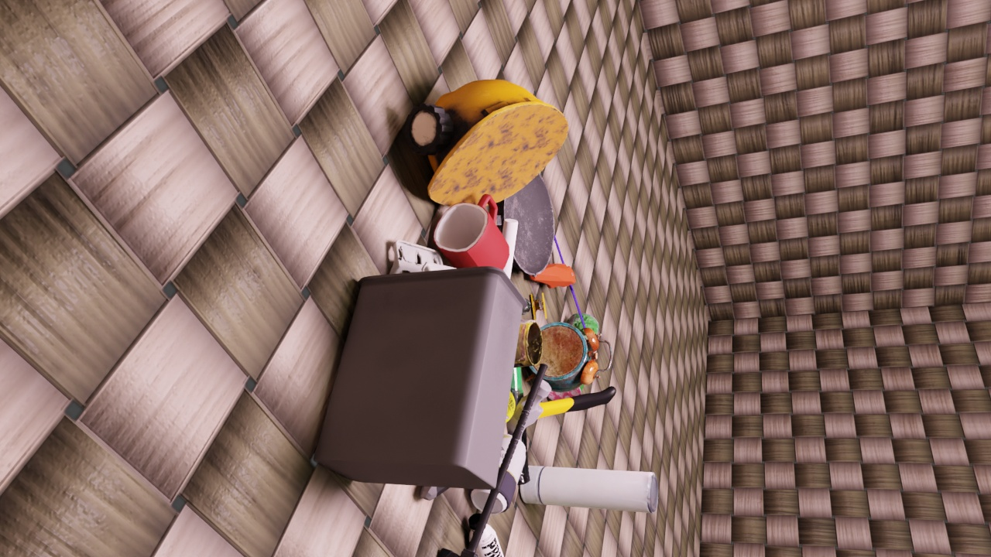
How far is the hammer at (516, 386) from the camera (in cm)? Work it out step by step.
Edge pixels: (529, 294), (519, 482)
Physical span parallel to the image plane ≈ 32.6 cm
Span in pixels = sqrt((529 - 519)^2 + (482 - 294)^2) = 188 px
Focal length ≈ 710 px
Depth = focal length * physical span / span in pixels = 710 * 32.6 / 188 = 123.1 cm
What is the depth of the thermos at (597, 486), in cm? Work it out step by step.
Edge pixels: (520, 485), (658, 492)
Physical span parallel to the image plane ≈ 23.7 cm
Span in pixels = sqrt((658 - 520)^2 + (492 - 485)^2) = 138 px
Depth = focal length * physical span / span in pixels = 710 * 23.7 / 138 = 121.9 cm
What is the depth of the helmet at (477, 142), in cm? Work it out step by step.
Edge pixels: (407, 132), (568, 132)
Physical span parallel to the image plane ≈ 23.4 cm
Span in pixels = 568 - 407 = 161 px
Depth = focal length * physical span / span in pixels = 710 * 23.4 / 161 = 103.2 cm
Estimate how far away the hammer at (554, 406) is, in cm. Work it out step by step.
Edge pixels: (506, 419), (616, 388)
Physical span parallel to the image plane ≈ 19.7 cm
Span in pixels = sqrt((616 - 506)^2 + (419 - 388)^2) = 114 px
Depth = focal length * physical span / span in pixels = 710 * 19.7 / 114 = 122.7 cm
